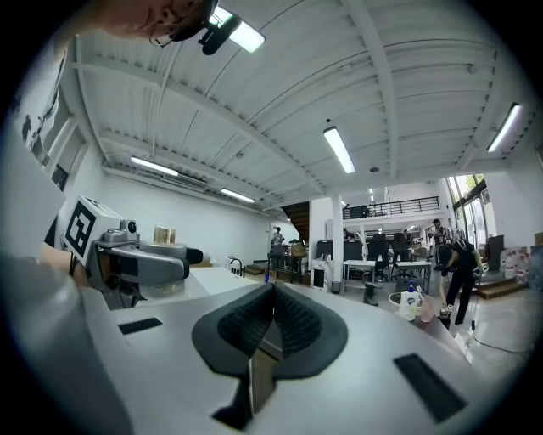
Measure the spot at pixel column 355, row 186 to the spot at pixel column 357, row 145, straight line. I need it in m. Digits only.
1.52
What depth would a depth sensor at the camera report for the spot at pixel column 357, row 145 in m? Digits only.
2.07
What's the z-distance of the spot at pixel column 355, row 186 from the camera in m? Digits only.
3.30
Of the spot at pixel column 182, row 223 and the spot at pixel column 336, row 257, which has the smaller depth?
spot at pixel column 336, row 257
